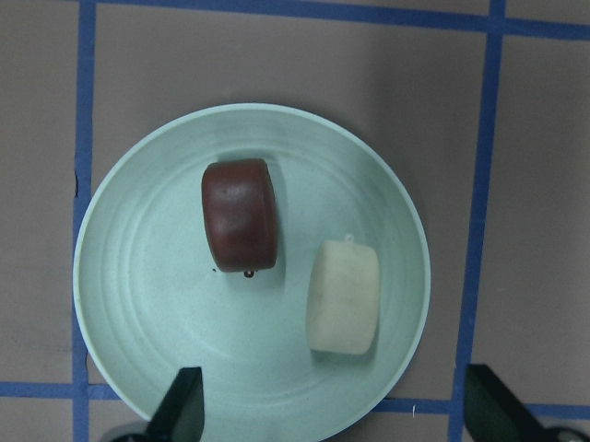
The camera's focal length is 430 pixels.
Find the distance between the surface at column 536, row 65 and the camera. Tell me briefly. Answer: 25.5 cm from the camera.
For the log: distance between the surface at column 353, row 114 and the surface at column 199, row 74? Tell me briefly. Answer: About 9.4 cm apart.
Find out if the surface at column 353, row 114 is farther than 39 cm from the camera
Write 1 for yes and 0 for no. Answer: 0
What's the depth of the surface at column 165, row 370 in this frame? Tell me briefly. Answer: About 25.9 cm.
Distance of the surface at column 536, row 65 relative to the surface at column 134, row 412? Tell me briefly. Answer: Approximately 32.8 cm.
Given 50 cm, is the surface at column 531, row 189 nearer the camera than that? Write 1 for yes and 0 for no. Answer: 1
The surface at column 134, row 412 closer than 60 cm to the lens? Write 1 for yes and 0 for no. Answer: 1
